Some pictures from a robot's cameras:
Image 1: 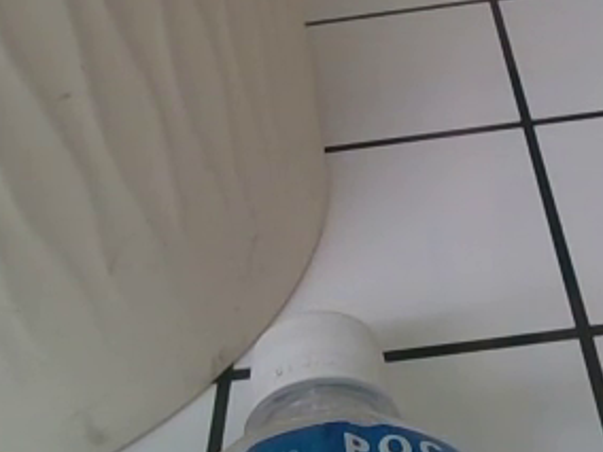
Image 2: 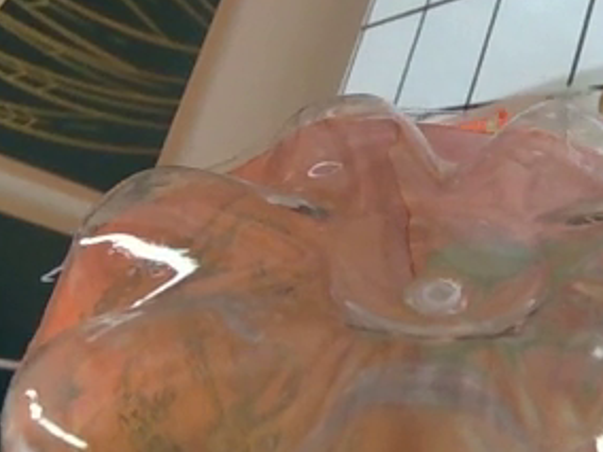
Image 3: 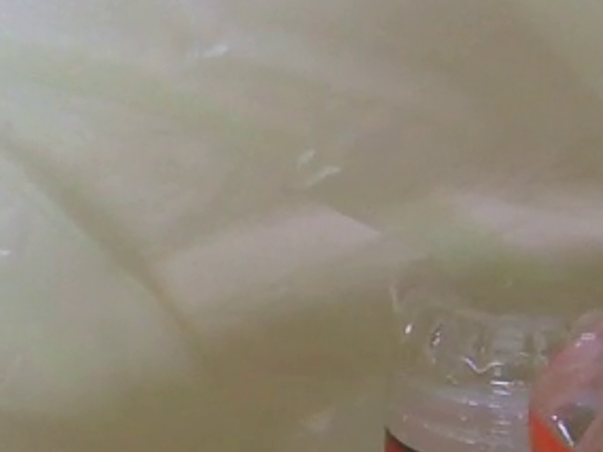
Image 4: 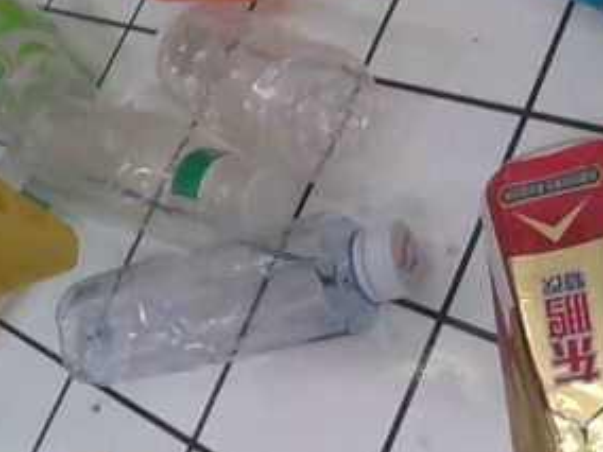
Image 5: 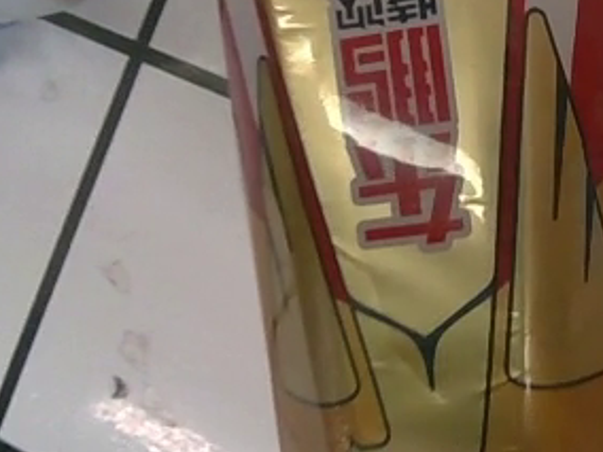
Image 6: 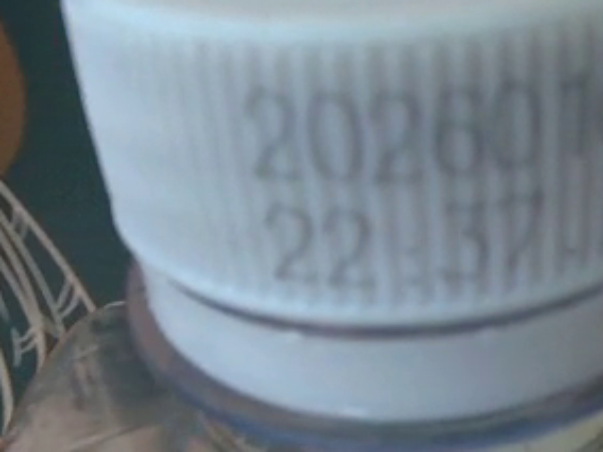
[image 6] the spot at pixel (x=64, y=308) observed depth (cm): 52.6
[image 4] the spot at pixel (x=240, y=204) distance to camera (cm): 39.2
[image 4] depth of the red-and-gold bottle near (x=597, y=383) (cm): 25.0
